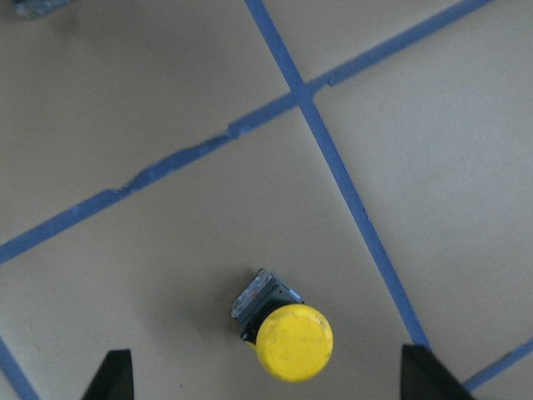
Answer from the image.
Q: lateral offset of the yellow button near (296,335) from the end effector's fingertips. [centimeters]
Close to 2.0 cm to the right.
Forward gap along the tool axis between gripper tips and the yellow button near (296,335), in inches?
2.3 in in the pointing direction.
